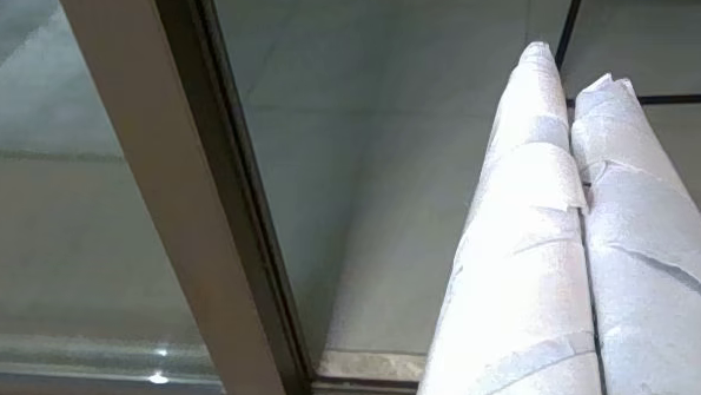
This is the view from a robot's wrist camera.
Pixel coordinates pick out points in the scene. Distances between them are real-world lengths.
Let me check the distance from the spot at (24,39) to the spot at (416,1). Straight line: 891mm.
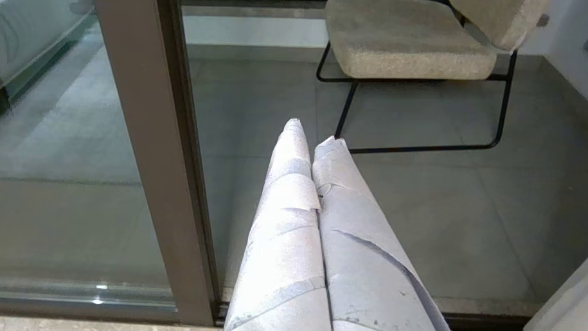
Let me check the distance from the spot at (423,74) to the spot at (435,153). Straight line: 342mm.
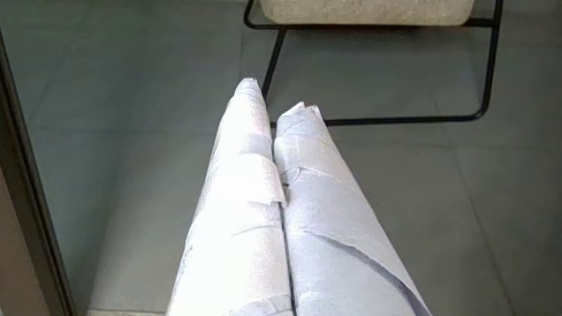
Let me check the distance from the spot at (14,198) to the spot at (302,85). Straight line: 1135mm.
